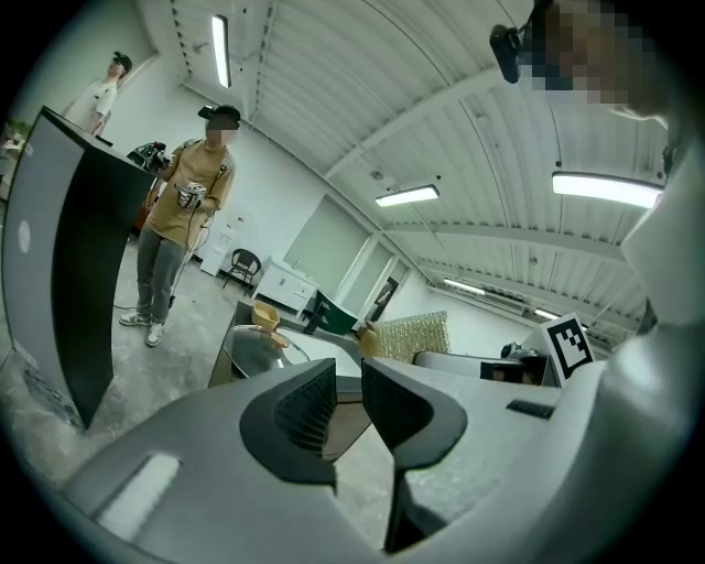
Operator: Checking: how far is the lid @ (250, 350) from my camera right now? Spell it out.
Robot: Forty-six centimetres.
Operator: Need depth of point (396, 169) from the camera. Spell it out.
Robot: Two hundred eighteen centimetres.
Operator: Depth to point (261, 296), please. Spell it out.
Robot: Two hundred ninety-two centimetres.
